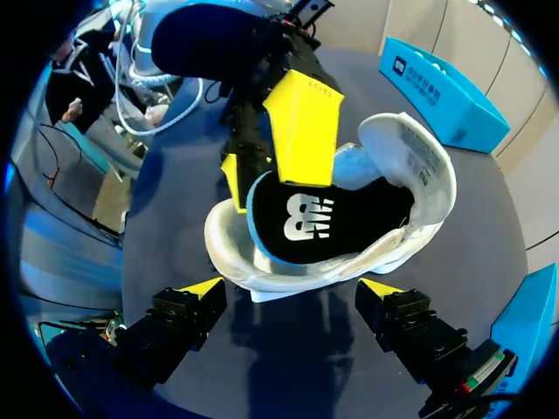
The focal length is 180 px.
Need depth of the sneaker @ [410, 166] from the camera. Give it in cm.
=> 9.1
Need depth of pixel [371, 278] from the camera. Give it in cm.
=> 19.5
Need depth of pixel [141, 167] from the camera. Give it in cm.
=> 27.0
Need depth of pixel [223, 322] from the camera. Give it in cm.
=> 17.7
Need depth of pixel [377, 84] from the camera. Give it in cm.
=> 37.3
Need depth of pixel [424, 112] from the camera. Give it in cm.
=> 31.0
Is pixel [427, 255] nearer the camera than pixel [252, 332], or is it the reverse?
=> pixel [252, 332]
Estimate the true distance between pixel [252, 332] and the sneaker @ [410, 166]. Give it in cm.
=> 21.6
